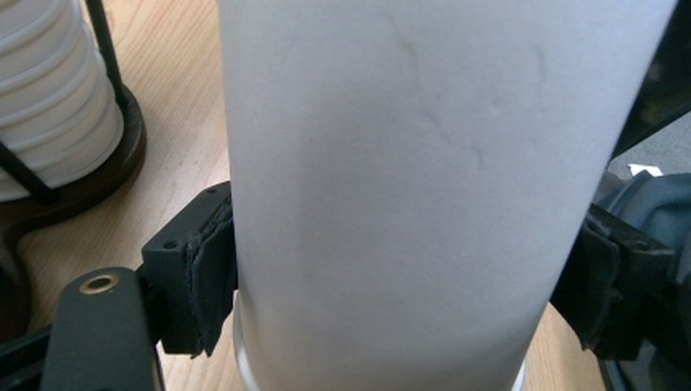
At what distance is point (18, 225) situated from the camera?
0.504 feet

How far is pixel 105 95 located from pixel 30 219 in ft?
0.21

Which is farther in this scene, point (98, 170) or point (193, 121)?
point (193, 121)

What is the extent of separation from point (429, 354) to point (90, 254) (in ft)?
0.56

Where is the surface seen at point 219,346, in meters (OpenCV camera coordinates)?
(-0.056, 0.067, 0.156)

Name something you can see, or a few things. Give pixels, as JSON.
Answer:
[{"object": "black wire holder", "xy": [123, 153]}]

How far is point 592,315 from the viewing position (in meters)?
0.06

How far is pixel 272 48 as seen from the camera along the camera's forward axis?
37mm

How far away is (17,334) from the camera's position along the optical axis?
0.443 feet

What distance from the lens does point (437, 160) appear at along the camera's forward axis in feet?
0.12

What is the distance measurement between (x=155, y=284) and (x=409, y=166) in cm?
4.6

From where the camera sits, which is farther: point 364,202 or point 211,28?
point 211,28

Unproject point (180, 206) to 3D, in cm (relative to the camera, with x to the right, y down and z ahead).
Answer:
(-8.7, 0.5, 18.5)

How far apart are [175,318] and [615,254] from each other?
0.249ft

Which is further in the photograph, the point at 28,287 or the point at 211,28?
the point at 211,28

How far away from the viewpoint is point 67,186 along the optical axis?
164 millimetres

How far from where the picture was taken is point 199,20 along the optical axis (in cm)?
26.6

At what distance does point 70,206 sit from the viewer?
16.2 cm
